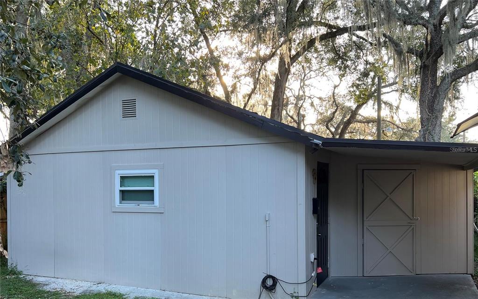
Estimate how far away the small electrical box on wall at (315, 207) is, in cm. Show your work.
Opposite edges: (315, 197), (315, 214)
True span: about 24.3 cm
Span in pixels = 214 - 197 = 17 px
Focal length: about 390 px
Distance = focal length * true span / span in pixels = 390 * 24.3 / 17 = 557.5 cm
